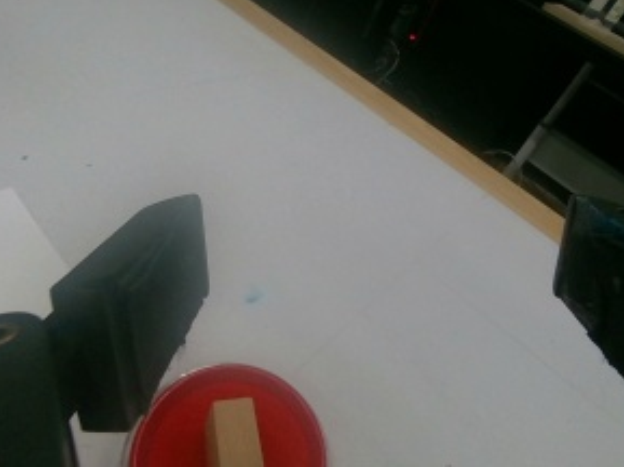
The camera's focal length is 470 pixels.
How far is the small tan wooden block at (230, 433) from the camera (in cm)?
16.0
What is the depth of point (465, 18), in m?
1.705
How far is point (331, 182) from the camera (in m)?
0.364
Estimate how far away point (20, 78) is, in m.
0.322
